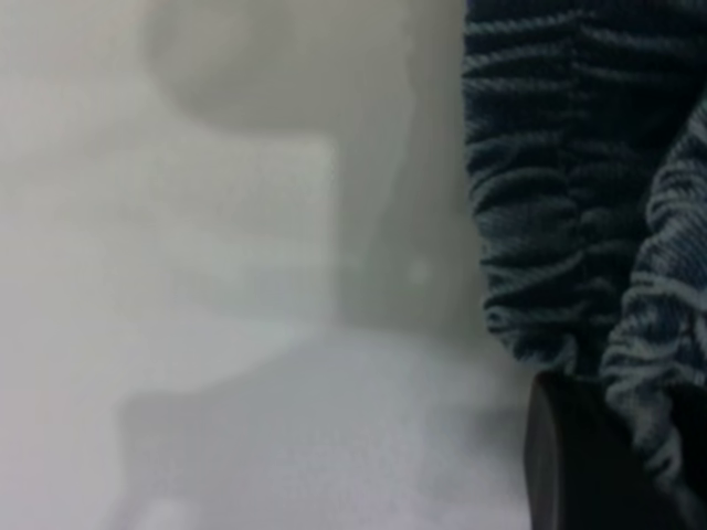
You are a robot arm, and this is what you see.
- From where this photo was taken, how far away is point (373, 120)? I need it in cm. Tell me briefly.
- From where the picture was taken, point (373, 120) is about 13.8 centimeters away.
- Point (443, 66) is how far from the camera? I need it in cm. Tell me briefly.
- Looking through the camera, point (443, 66) is about 13.7 centimeters away.
- Please report the distance between the lens and point (326, 85). I need it in cm. Tell me briefly.
- Point (326, 85) has a depth from the camera of 13.6 centimeters.
- how far between point (326, 85) and point (443, 66)
I need it in cm. Tell me briefly.
- Point (443, 66) lies at a distance from point (326, 85) of about 2.4 centimeters.
- Find the depth of point (228, 205). I need it in cm. Tell me briefly.
- The camera sees point (228, 205) at a depth of 14.0 centimeters.
- How far into the scene is point (397, 256), counting from the camera? I need it in cm. Tell me briefly.
- Measured from the camera, point (397, 256) is 14.5 centimeters away.
